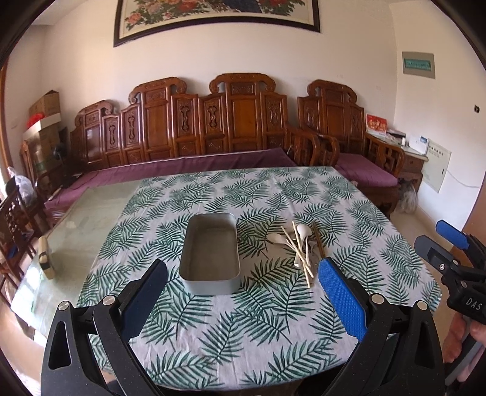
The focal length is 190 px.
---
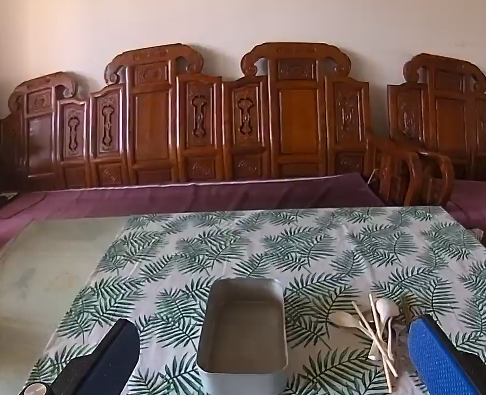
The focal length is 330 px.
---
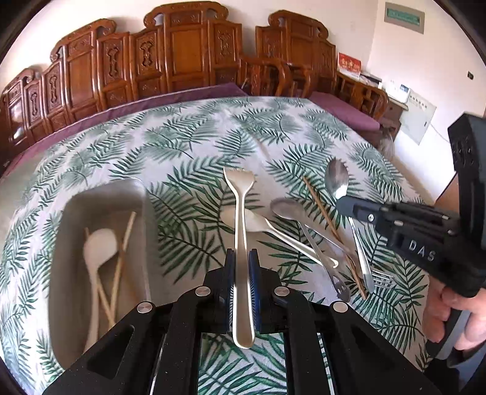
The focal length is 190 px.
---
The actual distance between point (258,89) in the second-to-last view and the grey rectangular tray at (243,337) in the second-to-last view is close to 1253 millimeters.
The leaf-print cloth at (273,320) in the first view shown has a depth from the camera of 298 millimeters.
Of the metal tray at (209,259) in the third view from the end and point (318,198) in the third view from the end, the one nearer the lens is the metal tray at (209,259) in the third view from the end.
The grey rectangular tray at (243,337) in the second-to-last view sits 494 millimeters from the camera.
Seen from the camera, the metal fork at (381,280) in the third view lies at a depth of 178 millimeters.
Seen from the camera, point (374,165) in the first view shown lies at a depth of 1193 millimeters.
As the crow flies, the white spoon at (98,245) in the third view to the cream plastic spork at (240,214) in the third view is 167 millimeters.
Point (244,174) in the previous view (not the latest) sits 1563 millimeters from the camera.
